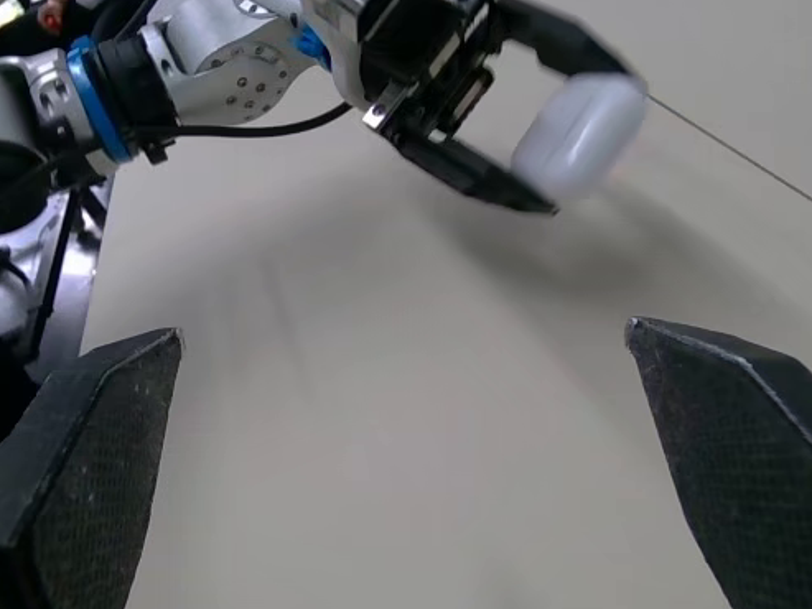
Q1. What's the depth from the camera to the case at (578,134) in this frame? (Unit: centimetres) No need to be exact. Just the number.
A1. 23

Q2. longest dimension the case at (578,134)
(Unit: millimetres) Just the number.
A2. 53

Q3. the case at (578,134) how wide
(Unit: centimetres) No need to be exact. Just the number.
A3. 4

